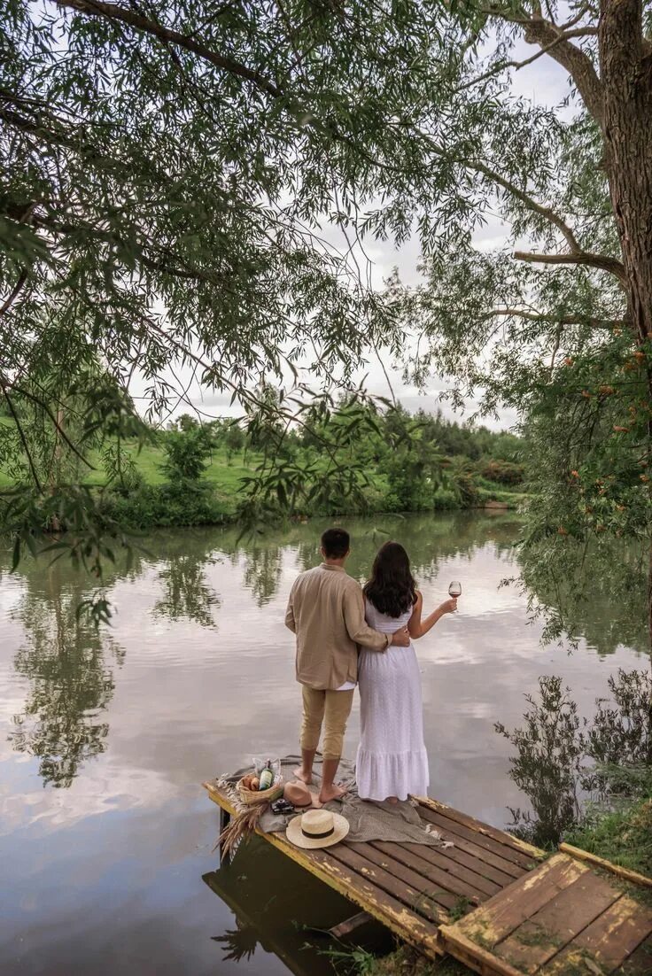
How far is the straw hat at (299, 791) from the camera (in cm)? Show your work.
Edge pixels: (284, 785), (320, 806)
True span ~ 28.0 cm
Span in the image = sqrt((320 - 284)**2 + (806 - 785)**2) = 42 px
Focal length ~ 640 px
Distance = focal length * true span / span in the image = 640 * 28.0 / 42 = 426.7 cm
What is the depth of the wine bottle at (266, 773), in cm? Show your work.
Edge pixels: (267, 759), (265, 790)
True span ~ 21.3 cm
Span in the image = sqrt((267 - 265)**2 + (790 - 759)**2) = 31 px
Distance = focal length * true span / span in the image = 640 * 21.3 / 31 = 439.7 cm
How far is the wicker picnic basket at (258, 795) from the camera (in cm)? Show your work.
Edge pixels: (235, 787), (284, 787)
True span ~ 32.3 cm
Span in the image = 284 - 235 = 49 px
Distance = focal length * true span / span in the image = 640 * 32.3 / 49 = 421.9 cm
